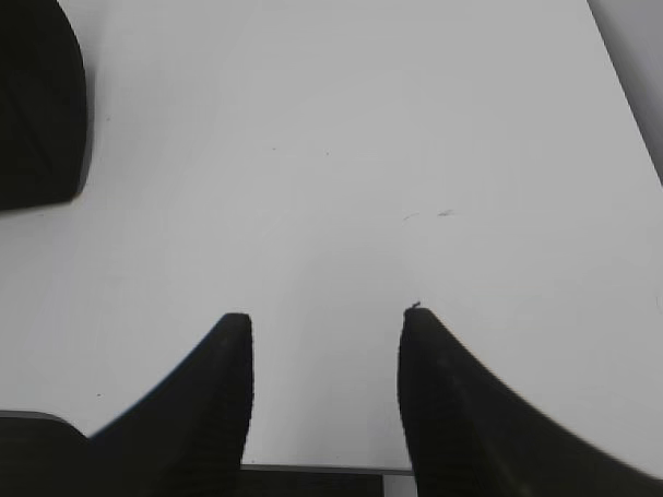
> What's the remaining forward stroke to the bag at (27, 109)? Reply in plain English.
Looking down the gripper's axis, the fingertips are behind the bag at (27, 109) by 10.2 in.
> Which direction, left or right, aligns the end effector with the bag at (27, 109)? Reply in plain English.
To reach the bag at (27, 109), the hand has to go left.
